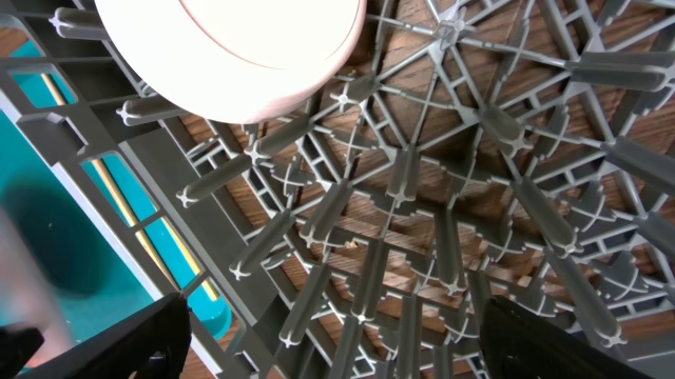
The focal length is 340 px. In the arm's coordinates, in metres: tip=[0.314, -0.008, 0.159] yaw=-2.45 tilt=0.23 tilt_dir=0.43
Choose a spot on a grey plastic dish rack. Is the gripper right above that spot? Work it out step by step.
Grey plastic dish rack: at (443, 222)
Going straight down, the gripper lands at: (385, 160)
Offset right in the image ≈ 0.042 m
Offset up in the image ≈ -0.034 m
Image right, in the arm's axes = (cos(yaw), sin(yaw)) = (cos(-2.45), sin(-2.45)) = (-0.770, -0.638)
Image up, in the arm's axes = (-sin(yaw), cos(yaw)) = (0.638, -0.770)
Move = offset right × image right + offset up × image up = 0.042 × (-0.770, -0.638) + (-0.034) × (0.638, -0.770) = (-0.054, -0.001) m
Goal = tip + move = (0.314, -0.008) + (-0.054, -0.001) = (0.260, -0.009) m
Distance to move = √((-0.054)² + (-0.001)²) = 0.054 m
Lined up (within 0.02 m)? 0.054 ≥ 0.02, so no
